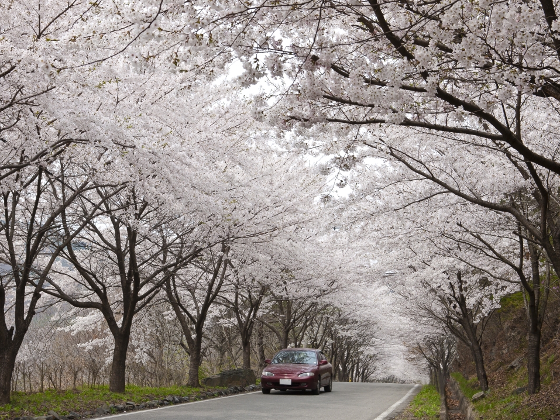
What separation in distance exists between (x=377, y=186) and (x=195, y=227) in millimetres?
6229

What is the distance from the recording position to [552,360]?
12.6 m

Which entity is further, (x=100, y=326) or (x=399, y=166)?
(x=100, y=326)

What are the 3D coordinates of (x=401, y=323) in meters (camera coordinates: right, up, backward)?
(8.89, -8.33, -37.70)

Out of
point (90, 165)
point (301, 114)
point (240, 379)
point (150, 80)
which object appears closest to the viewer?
point (301, 114)

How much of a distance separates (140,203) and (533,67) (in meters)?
11.0

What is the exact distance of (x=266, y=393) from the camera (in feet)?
49.6

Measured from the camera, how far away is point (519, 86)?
4.40 meters

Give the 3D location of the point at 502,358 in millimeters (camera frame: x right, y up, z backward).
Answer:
(9256, -6181, -21542)

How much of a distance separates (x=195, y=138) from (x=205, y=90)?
111 inches

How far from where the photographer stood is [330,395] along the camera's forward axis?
51.6 feet

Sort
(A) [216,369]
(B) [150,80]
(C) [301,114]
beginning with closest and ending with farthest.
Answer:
(C) [301,114] → (B) [150,80] → (A) [216,369]

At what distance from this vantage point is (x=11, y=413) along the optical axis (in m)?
8.61

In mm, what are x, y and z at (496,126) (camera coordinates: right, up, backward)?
(1978, 767, -4726)

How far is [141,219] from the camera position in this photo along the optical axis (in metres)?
13.3

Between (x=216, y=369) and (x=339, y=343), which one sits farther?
(x=339, y=343)

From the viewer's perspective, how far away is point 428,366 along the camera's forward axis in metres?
59.6

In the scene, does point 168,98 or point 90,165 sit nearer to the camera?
point 90,165

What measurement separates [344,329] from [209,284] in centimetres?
2222

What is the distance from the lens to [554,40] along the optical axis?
4.70 m

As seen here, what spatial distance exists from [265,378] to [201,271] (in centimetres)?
744

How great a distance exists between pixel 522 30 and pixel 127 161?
6.55 meters

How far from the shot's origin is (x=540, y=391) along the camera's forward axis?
31.5 ft
